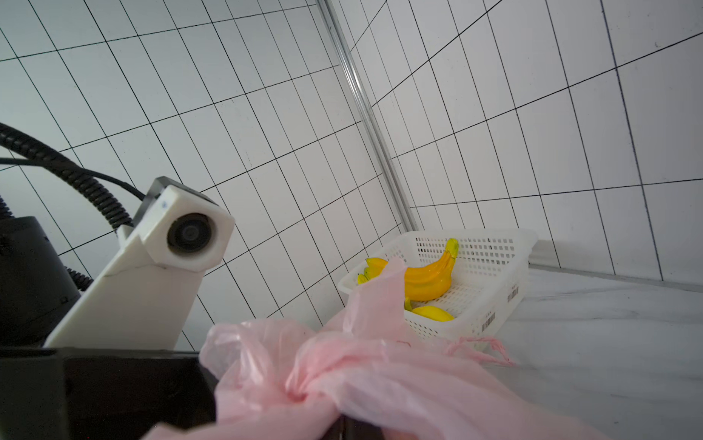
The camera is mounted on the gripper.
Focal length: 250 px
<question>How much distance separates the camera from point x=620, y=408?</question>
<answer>about 27.8 cm</answer>
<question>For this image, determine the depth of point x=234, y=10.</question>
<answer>about 65.0 cm</answer>
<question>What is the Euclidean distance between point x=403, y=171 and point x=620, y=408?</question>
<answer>about 62.1 cm</answer>
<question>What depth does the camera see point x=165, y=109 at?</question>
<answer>about 57.0 cm</answer>
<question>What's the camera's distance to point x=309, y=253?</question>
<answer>about 71.7 cm</answer>
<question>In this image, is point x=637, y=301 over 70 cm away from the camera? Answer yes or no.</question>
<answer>no</answer>
